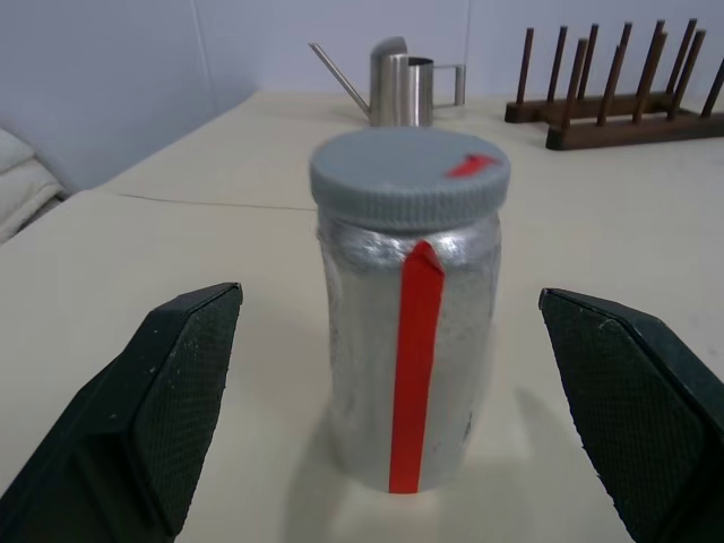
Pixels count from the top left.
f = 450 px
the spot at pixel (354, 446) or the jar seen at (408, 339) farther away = The spot at pixel (354, 446)
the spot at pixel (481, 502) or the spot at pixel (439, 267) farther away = The spot at pixel (481, 502)
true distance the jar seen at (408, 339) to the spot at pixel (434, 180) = 37 mm
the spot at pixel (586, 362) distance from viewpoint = 84 mm
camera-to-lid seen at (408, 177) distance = 94 mm
